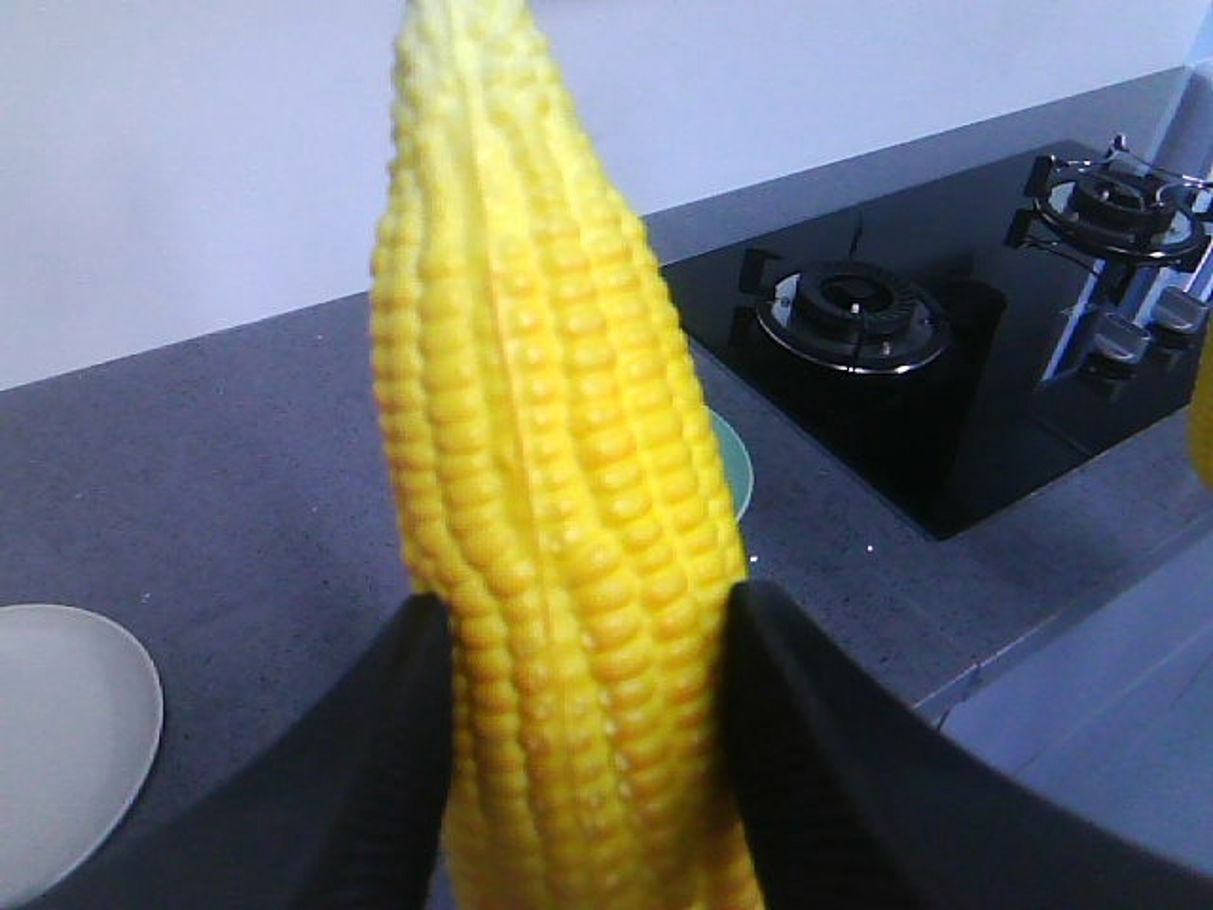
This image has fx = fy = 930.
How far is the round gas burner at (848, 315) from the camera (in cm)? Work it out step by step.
Actual size ~ 15.7 cm
Opposite edges: (776, 291), (945, 348)
Size in the image = sqrt((945 - 776)**2 + (348 - 291)**2) = 178 px
Depth = focal length * actual size / size in the image = 930 * 15.7 / 178 = 82.0 cm
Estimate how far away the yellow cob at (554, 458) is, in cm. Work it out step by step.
Actual size ~ 4.0 cm
Opposite edges: (394, 483), (711, 434)
Size in the image = sqrt((711 - 394)**2 + (483 - 434)**2) = 321 px
Depth = focal length * actual size / size in the image = 930 * 4.0 / 321 = 11.6 cm
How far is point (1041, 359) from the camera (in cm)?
83.4
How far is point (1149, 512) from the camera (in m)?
0.70
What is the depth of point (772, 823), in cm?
9.9
